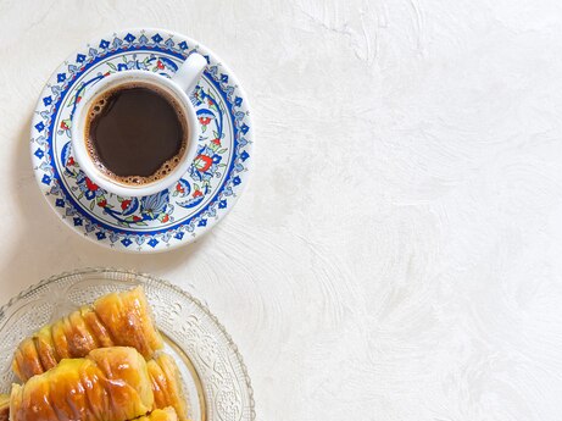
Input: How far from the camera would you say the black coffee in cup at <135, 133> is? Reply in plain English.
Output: Around 63.8cm.
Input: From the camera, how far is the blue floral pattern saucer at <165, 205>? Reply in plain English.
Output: 64.4cm, roughly.
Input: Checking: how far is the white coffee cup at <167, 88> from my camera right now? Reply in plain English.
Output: Depth: 62.1cm.
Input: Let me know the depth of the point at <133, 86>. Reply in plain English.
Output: That's 62.8cm.
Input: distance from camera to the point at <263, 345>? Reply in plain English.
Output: The point at <263, 345> sits about 67.4cm away.
